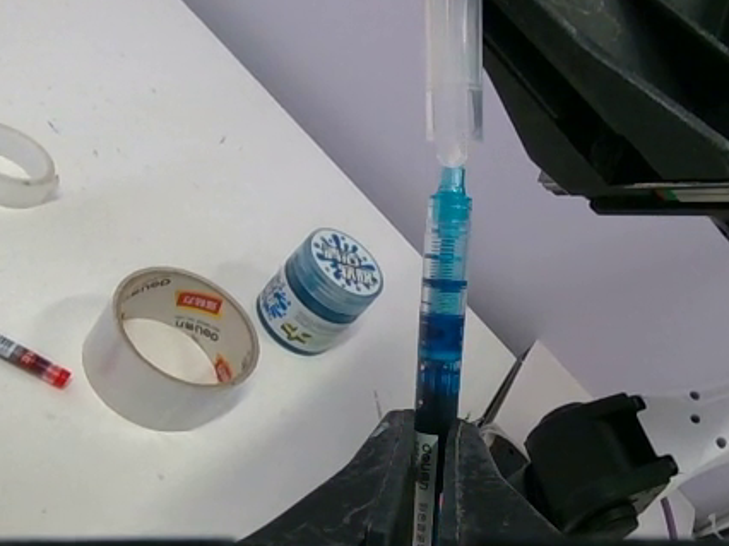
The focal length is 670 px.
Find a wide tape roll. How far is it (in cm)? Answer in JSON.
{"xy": [160, 401], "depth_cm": 35.6}
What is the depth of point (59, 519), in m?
0.31
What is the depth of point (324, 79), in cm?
69.5
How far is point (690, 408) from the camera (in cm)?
43.7
